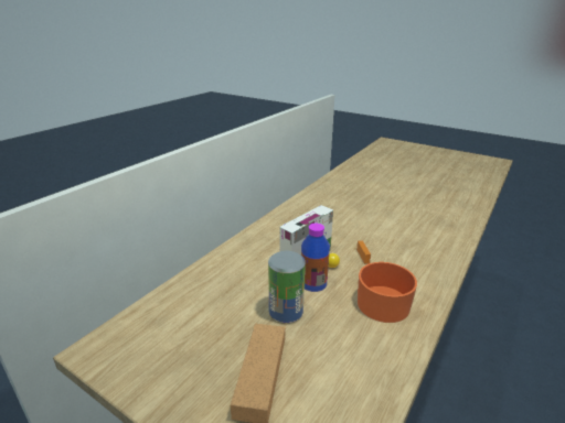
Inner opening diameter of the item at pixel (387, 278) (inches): 4 in
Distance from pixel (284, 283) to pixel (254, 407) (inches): 8 in
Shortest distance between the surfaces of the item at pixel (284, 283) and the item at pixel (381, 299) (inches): 4 in
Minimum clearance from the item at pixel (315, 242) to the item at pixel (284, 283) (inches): 2 in
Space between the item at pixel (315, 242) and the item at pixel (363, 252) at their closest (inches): 4 in
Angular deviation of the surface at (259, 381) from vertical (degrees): 90°
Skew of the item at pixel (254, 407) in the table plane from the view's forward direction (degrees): 9°
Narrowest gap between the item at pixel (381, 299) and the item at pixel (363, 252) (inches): 3 in
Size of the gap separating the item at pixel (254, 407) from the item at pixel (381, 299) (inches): 6 in
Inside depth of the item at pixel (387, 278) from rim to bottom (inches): 2 in
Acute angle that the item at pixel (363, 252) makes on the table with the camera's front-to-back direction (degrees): 8°
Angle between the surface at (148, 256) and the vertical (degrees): 0°
